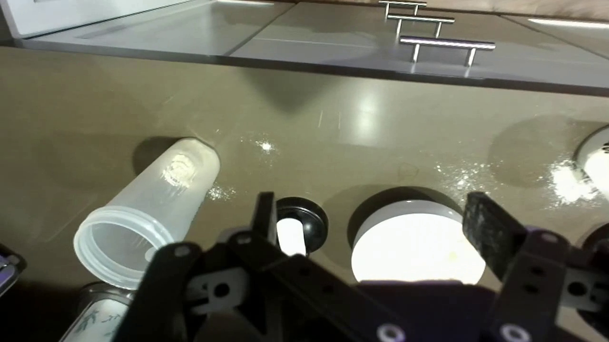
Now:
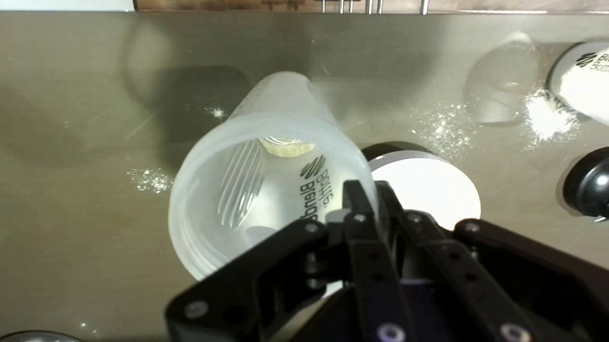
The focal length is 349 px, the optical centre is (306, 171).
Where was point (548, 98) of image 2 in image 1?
[574, 168]
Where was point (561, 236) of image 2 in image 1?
hidden
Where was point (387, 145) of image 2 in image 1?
[411, 189]
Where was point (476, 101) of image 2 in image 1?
[500, 163]
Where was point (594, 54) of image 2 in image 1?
out of view
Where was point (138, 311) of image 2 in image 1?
hidden
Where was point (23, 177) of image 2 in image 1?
[117, 174]
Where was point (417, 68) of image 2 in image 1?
[444, 129]
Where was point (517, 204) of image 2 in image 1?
hidden
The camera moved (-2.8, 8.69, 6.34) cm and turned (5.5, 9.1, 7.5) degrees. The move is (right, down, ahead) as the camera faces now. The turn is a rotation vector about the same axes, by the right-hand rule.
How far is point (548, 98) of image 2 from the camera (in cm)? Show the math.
In image 1: (574, 168)
Lens distortion: small
Corrected for the turn = (574, 168) rotated by (-5.5, -9.1, -7.5) degrees = (495, 172)
Disparity in y = 172 - 98 = 74 px
Pixels from centre = 172 - 171 = 1 px
Depth = (focal length * move down - pixels from centre * move ahead) / disparity = (349 * 8.69 - 1 * 6.34) / 74 = (3032.81 - 6.34) / 74 = 3026.47 / 74 = 40.9 cm
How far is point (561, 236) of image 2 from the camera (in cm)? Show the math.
In image 1: hidden, so can't triangulate
Estimated depth: about 50.5 cm
